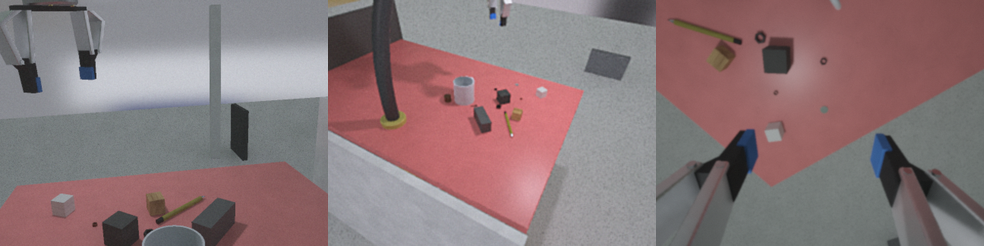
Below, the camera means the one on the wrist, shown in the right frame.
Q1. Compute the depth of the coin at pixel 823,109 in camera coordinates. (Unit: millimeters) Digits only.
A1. 461

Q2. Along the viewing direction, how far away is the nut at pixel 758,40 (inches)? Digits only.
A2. 15.0

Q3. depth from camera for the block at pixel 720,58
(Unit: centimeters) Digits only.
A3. 37.4

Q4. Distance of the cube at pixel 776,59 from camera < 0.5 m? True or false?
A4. true

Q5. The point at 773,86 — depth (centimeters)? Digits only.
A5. 43.7

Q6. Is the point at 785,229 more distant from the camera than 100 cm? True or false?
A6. true

